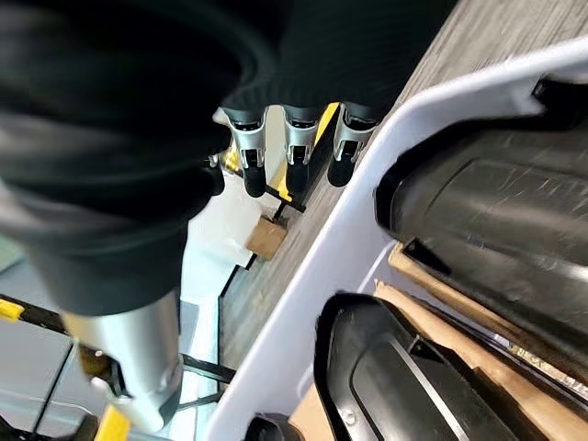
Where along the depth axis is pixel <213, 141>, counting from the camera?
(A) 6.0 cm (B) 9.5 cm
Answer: (A) 6.0 cm
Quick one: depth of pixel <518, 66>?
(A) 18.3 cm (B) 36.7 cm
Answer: (A) 18.3 cm
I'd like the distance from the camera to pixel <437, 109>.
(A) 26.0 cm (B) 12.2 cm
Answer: (A) 26.0 cm
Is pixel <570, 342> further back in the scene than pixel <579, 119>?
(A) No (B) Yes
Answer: (A) No
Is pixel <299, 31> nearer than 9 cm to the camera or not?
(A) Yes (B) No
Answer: (A) Yes
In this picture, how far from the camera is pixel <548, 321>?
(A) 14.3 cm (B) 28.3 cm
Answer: (A) 14.3 cm
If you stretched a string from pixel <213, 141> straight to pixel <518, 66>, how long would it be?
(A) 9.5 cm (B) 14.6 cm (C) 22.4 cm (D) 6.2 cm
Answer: (C) 22.4 cm
